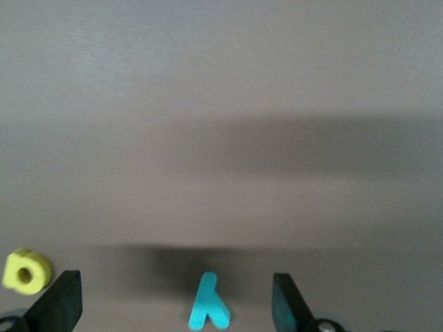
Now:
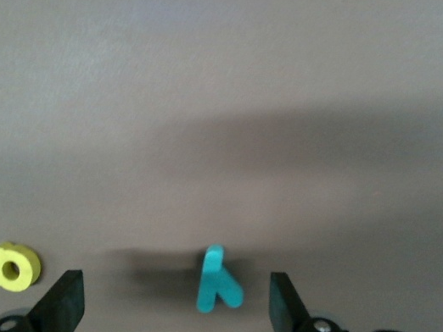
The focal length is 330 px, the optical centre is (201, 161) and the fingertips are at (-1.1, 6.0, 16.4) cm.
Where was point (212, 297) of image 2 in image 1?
[203, 317]
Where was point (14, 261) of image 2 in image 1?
[28, 267]
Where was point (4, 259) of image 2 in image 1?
[19, 265]
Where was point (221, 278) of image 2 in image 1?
[212, 300]
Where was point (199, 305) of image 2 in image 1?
[191, 323]
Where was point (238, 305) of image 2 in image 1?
[225, 327]
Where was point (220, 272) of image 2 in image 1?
[212, 295]
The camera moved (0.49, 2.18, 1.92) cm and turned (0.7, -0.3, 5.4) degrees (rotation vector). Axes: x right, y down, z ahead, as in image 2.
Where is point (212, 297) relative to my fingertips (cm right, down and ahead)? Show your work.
Same point in image 1: (203, 317)
Lens distortion: small
With the camera's turn undone = (203, 317) rotated by (-0.7, 0.3, -5.4) degrees = (220, 321)
Parallax in y = 321 - 297 = 24 px
Pixels from centre = 321 - 161 = 160 px
Depth = (focal length · move down - pixels from centre · move ahead) / parallax = (330 · 2.18 - 160 · 1.92) / 24 = (719.4 - 307.2) / 24 = 412.2 / 24 = 17.2 cm
Right of the camera = (x - centre x) · depth / focal length = (212 - 201) · 17.2 / 330 = 0.6 cm
Down from the camera = (y - centre y) · depth / focal length = (297 - 161) · 17.2 / 330 = 7.1 cm
From the fingertips = (right, down, depth) - fingertips = (0.6, 7.1, 17.2) - (-1.1, 6.0, 16.4) = (1.7, 1.1, 0.8) cm
Is that point where the fingertips would close? maybe
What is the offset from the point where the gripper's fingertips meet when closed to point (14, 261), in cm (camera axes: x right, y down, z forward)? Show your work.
Same point in image 1: (28, 267)
Lens distortion: small
With the camera's turn undone = (28, 267) rotated by (-0.7, 0.3, -5.4) degrees = (40, 287)
Parallax in x = 40 - 14 = 26 px
Pixels from centre = 40 - 201 = -161 px
Depth = (focal length · move right - pixels from centre · move ahead) / parallax = (330 · 0.49 - (-161) · 1.92) / 26 = (161.7 - (-309.12)) / 26 = 470.82 / 26 = 18.1 cm
Right of the camera ≈ -10.4 cm
Down from the camera ≈ 5.6 cm
From the fingertips = (right, down, depth) - fingertips = (-10.4, 5.6, 18.1) - (-1.1, 6.0, 16.4) = (-9.3, -0.4, 1.7) cm
Is that point where the fingertips would close? no
